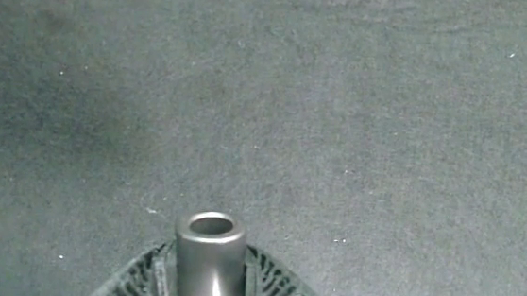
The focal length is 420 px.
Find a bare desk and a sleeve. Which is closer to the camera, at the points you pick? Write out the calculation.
Bare desk: pixel (366, 99), depth ~ 21.1 cm
Sleeve: pixel (209, 291), depth ~ 12.1 cm
Comparison: 12.1 < 21.1
Answer: sleeve
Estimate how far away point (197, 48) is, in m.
0.197
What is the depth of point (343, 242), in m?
0.214
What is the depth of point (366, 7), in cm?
20.8
